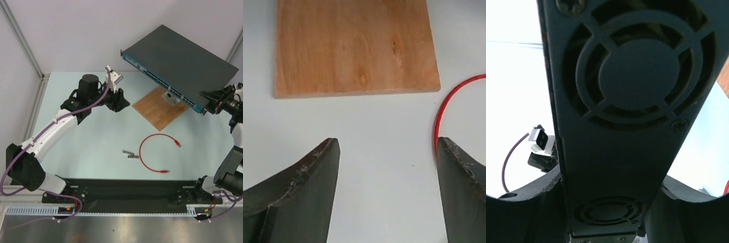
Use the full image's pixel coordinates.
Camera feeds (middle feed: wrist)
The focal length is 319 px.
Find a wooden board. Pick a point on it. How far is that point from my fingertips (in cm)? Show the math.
Where the fingertips would meet: at (386, 146), depth ≈ 14.9 cm
Wooden board: at (350, 26), depth ≈ 45.5 cm
Ahead = object depth - fingertip depth = 45.5 - 14.9 = 30.6 cm
Right of the fingertips ≈ -5.5 cm
Down from the fingertips ≈ -13.6 cm
Straight-line distance = √(ahead² + right² + down²) = √(30.6² + (-5.5)² + (-13.6)²) = 33.9 cm
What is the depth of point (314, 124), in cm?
41.1
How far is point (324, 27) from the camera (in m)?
0.448
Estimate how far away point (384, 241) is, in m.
0.380
